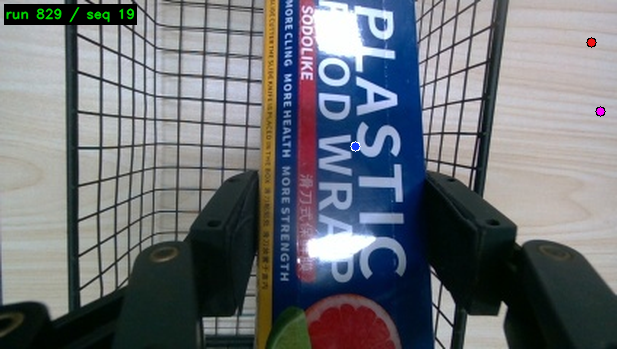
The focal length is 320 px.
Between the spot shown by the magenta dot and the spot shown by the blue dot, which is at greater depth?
The spot shown by the magenta dot
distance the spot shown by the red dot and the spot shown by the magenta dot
45mm
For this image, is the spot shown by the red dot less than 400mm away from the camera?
Yes
